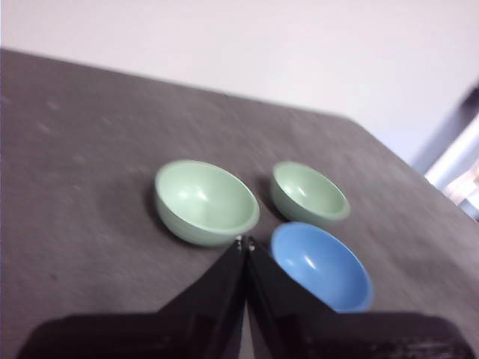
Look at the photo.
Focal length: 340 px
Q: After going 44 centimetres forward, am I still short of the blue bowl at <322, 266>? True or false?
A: False.
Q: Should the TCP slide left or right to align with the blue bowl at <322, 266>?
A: Right, judging by the image.
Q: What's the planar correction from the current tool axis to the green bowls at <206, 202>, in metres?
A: Shift 0.056 metres left and 0.131 metres down.
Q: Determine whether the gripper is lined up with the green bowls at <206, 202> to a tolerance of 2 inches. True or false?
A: False.
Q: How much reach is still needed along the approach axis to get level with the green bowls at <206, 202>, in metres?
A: The green bowls at <206, 202>: 0.335 metres.
